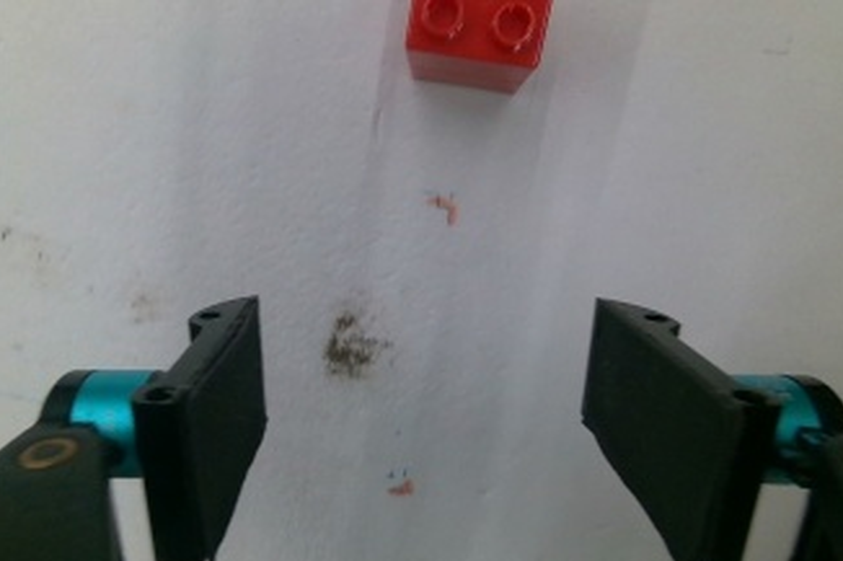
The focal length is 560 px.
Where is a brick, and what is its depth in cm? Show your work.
Position in the image: (479, 42)
Endpoints: (407, 46), (541, 46)
Span in the image = 541 - 407 = 134 px
True span ≈ 3.1 cm
Distance from the camera = focal length × true span / span in the image = 560 × 3.1 / 134 = 13.0 cm
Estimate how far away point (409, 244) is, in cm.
18.0
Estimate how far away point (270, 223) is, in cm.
18.4
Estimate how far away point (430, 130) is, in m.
0.173
